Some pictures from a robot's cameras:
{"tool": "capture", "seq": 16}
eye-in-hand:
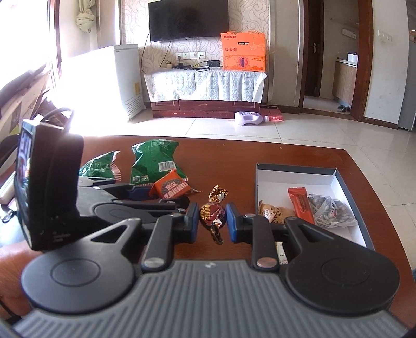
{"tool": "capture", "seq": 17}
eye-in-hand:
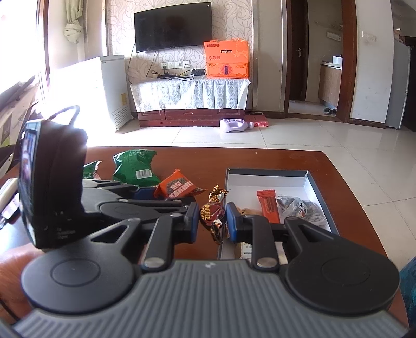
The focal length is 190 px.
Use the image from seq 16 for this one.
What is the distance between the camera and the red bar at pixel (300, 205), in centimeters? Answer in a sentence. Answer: The z-distance from the camera to the red bar at pixel (300, 205) is 26.5 cm.
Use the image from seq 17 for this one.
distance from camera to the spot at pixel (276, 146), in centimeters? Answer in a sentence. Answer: Measured from the camera, the spot at pixel (276, 146) is 153.9 cm away.
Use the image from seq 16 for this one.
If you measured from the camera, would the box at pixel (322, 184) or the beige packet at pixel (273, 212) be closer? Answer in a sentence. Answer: Measured from the camera, the closer of the box at pixel (322, 184) and the beige packet at pixel (273, 212) is the beige packet.
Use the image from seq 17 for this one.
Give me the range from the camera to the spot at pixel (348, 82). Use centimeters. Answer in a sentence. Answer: From the lens, the spot at pixel (348, 82) is about 192.2 cm away.
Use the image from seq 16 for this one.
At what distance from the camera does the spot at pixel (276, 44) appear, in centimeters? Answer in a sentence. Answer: The distance from the camera to the spot at pixel (276, 44) is 174.1 cm.
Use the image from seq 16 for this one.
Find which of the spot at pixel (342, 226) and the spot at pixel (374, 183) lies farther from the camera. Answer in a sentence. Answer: Of the spot at pixel (342, 226) and the spot at pixel (374, 183), the more distant from the viewpoint is the spot at pixel (374, 183).
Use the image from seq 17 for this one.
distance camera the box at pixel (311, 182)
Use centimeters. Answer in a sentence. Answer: The image puts the box at pixel (311, 182) at a depth of 33.8 cm.
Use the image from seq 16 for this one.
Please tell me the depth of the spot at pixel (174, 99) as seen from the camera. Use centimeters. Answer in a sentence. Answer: From the lens, the spot at pixel (174, 99) is about 189.9 cm away.
